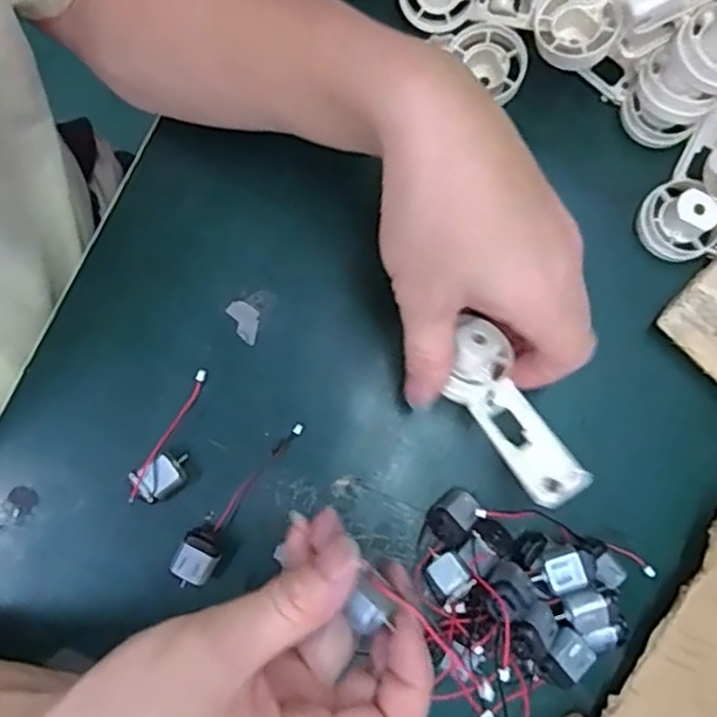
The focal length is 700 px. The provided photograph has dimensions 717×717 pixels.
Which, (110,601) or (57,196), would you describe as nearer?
(110,601)

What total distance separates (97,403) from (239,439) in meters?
0.075

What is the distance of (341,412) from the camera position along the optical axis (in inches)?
13.96

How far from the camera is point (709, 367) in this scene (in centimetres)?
34.3

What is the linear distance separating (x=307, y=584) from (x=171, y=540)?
128 mm

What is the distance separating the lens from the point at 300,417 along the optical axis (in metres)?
0.354

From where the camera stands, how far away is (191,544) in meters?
0.328

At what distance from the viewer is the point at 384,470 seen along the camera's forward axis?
0.350 meters

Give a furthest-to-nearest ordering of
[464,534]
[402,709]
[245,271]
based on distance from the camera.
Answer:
[245,271], [464,534], [402,709]

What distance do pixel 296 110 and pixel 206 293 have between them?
113 millimetres

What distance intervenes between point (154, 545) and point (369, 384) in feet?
0.438

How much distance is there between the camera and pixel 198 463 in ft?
1.144

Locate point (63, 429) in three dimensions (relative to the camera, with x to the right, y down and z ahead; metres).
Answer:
(-0.150, 0.036, 0.355)

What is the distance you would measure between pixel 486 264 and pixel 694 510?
0.175 meters

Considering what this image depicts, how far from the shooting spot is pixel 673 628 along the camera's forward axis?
318 millimetres

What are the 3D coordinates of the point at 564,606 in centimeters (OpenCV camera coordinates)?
(9.4, 11.3, 31.9)

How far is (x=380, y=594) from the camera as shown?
0.251 m

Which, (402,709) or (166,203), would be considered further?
(166,203)

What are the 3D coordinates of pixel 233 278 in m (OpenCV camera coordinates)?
(-0.064, -0.041, 0.360)

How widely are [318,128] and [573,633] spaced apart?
24.8 centimetres

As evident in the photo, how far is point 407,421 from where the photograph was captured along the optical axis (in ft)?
1.159

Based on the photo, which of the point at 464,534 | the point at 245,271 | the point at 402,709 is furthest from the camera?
the point at 245,271
